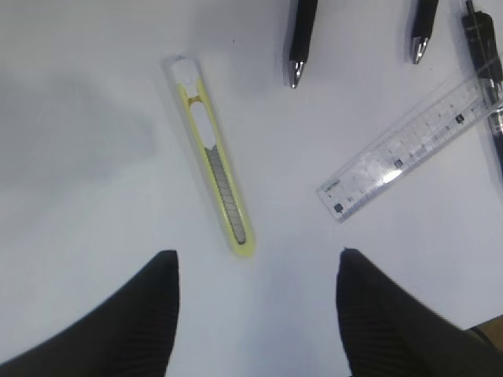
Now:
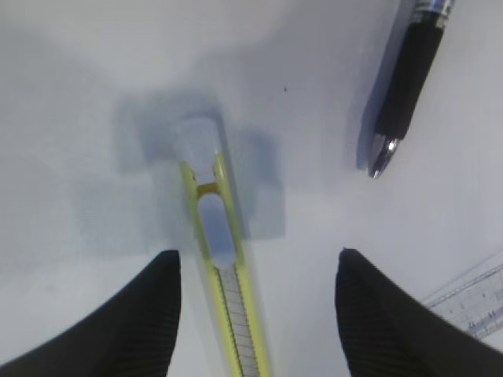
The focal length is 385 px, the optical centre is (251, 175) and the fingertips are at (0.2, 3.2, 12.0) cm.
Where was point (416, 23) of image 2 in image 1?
out of view
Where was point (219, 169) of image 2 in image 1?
[200, 87]
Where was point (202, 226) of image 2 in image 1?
[194, 122]
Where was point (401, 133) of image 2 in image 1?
[303, 58]
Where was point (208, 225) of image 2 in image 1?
[197, 120]
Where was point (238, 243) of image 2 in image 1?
[216, 132]
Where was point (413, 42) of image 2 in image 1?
[301, 4]
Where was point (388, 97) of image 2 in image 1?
[294, 38]
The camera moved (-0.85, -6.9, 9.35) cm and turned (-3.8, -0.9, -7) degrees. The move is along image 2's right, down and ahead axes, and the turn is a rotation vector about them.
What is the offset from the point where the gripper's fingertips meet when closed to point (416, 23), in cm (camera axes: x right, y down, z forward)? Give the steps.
Match in image 1: out of view, so can't triangulate
Depth ≈ 13.1 cm
Right of the camera = (x - centre x) × depth / focal length = (416 - 251) × 13.1 / 385 = 5.6 cm
Down from the camera = (y - centre y) × depth / focal length = (23 - 175) × 13.1 / 385 = -5.2 cm
Offset = (right, down, depth) - fingertips = (5.6, -5.2, 13.1) - (0.2, 3.2, 12.0) = (5.4, -8.4, 1.1) cm
Is that point where the fingertips would close? no
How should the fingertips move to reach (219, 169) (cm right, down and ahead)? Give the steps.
Match in image 1: (200, 87)
Lens distortion: small
With the camera's turn undone = (200, 87) rotated by (3.8, 0.9, 7) degrees = (218, 55)
Parallax in y = 55 - 169 = -114 px
Pixels from centre = 55 - 175 = -120 px
Depth = (focal length × move down - pixels from centre × move ahead) / parallax = (385 × (-6.9) - (-120) × 9.35) / (-114) = (-2656.5 - (-1122)) / (-114) = -1534.5 / (-114) = 13.5 cm
Right of the camera = (x - centre x) × depth / focal length = (219 - 251) × 13.5 / 385 = -1.1 cm
Down from the camera = (y - centre y) × depth / focal length = (169 - 175) × 13.5 / 385 = -0.2 cm
Offset = (right, down, depth) - fingertips = (-1.1, -0.2, 13.5) - (0.2, 3.2, 12.0) = (-1.3, -3.4, 1.5) cm
Is that point where the fingertips would close? no
